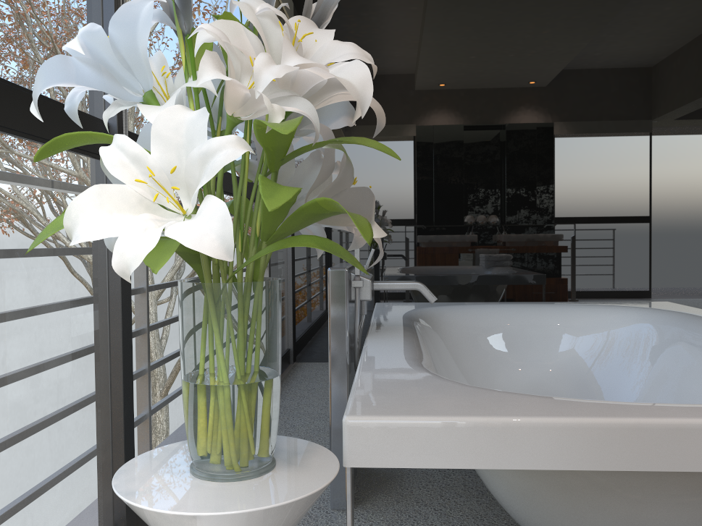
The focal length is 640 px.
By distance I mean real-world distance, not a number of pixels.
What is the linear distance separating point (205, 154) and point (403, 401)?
0.63m

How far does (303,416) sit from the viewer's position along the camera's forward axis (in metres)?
2.91

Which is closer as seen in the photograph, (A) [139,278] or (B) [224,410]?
(B) [224,410]

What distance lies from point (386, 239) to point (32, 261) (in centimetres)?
246

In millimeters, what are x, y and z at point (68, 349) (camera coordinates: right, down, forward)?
(-901, 275, 2050)

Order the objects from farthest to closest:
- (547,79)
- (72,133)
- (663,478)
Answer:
1. (547,79)
2. (663,478)
3. (72,133)

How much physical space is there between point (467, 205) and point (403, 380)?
2.93m

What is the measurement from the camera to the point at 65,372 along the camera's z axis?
2002mm

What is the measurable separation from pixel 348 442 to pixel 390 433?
7 centimetres

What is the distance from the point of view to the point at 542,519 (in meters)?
1.41

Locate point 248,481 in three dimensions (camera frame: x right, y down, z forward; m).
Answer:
(-0.13, 0.29, 0.84)

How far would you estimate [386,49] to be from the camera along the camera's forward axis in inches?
162

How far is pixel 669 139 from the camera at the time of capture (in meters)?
4.02

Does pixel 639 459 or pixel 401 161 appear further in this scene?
pixel 401 161

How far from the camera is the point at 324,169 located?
0.90 meters

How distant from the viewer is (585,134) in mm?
4049

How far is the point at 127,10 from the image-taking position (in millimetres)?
745

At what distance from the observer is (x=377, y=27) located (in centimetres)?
411

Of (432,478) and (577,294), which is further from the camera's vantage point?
(577,294)

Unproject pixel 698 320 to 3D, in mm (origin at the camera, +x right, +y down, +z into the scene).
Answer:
(1250, 206, 2311)

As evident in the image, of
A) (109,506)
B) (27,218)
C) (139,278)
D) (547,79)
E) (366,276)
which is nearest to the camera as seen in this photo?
(366,276)

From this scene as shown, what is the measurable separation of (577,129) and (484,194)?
2.32ft

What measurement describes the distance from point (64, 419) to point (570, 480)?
1.46 meters
